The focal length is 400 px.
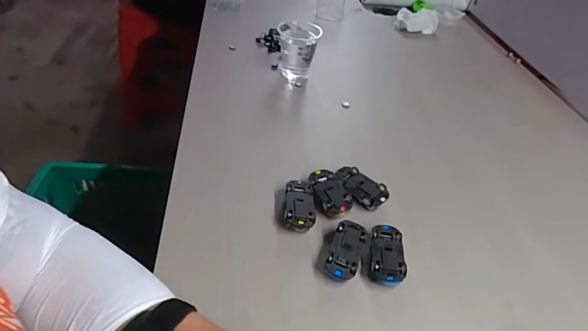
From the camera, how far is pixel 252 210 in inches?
16.49

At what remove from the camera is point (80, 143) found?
1.521 m

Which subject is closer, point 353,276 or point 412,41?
point 353,276

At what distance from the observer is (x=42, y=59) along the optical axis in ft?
6.280

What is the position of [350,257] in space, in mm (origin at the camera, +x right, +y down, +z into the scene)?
(53, 86, 372)

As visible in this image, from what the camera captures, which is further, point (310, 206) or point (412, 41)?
point (412, 41)

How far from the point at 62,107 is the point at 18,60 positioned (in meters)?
0.554

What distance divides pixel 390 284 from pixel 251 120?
35.2 centimetres

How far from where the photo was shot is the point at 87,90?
1.697 metres

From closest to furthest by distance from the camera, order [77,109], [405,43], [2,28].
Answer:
[405,43]
[77,109]
[2,28]

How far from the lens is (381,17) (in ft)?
2.737

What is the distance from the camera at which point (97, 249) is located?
319 millimetres

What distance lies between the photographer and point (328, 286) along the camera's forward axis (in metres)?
0.363

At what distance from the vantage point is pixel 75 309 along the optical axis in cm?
28.0

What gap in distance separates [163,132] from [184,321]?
1.391 meters

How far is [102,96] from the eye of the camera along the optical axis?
1679mm

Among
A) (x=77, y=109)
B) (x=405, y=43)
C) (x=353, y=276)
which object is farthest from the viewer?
(x=77, y=109)

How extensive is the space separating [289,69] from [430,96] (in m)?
0.229

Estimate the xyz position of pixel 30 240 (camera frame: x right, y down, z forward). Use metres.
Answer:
(-0.192, 0.054, 0.290)

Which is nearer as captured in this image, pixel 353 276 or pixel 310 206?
pixel 353 276

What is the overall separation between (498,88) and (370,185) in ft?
1.240

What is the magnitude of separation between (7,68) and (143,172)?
152.5cm

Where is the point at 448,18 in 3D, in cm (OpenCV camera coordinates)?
(32.8, -31.1, 83.9)
